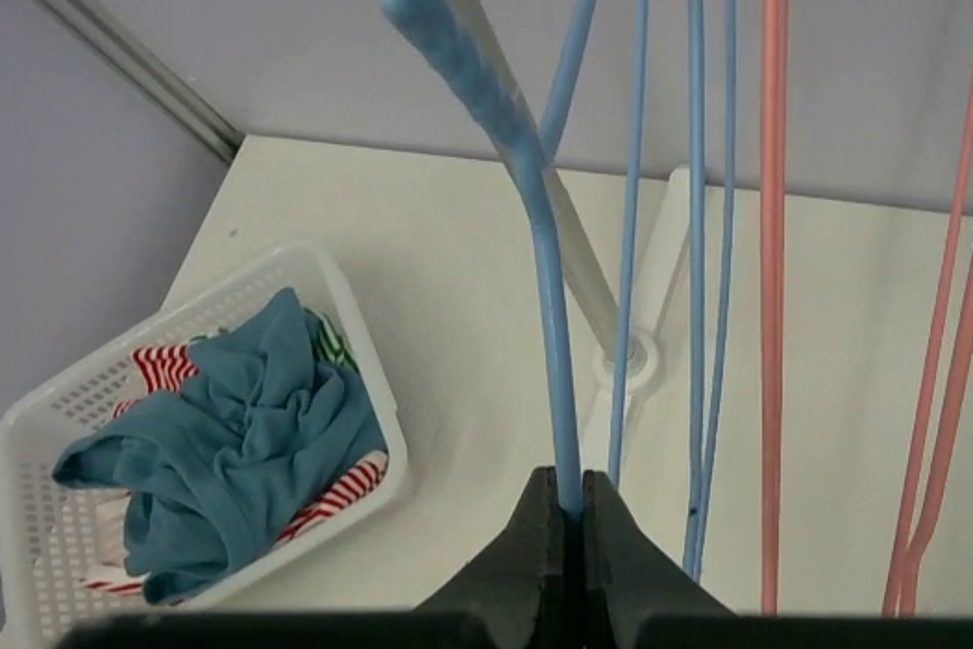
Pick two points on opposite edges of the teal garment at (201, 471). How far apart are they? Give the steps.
True size ~ 19.7 cm
Endpoints: (124, 536), (331, 363)
Apparent size = sqrt((331 - 124)**2 + (536 - 363)**2) = 270 px
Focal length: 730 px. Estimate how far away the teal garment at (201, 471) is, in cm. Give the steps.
Depth = focal length * true size / apparent size = 730 * 19.7 / 270 = 53.3 cm
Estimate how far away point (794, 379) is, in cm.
57.0
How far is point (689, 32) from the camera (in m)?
0.492
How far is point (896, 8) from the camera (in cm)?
42.7
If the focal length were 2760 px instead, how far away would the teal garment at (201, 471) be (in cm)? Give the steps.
Depth = focal length * true size / apparent size = 2760 * 19.7 / 270 = 201.4 cm
